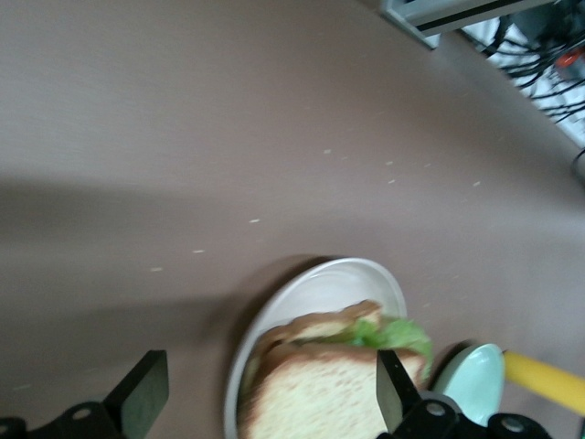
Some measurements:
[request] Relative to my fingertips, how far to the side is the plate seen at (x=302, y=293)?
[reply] 0.6 inches right.
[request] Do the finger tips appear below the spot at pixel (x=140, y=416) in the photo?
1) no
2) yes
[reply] 1)
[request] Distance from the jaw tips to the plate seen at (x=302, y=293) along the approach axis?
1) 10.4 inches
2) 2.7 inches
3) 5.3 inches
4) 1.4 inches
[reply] 3)
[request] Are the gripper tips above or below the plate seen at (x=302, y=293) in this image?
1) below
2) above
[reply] 1)
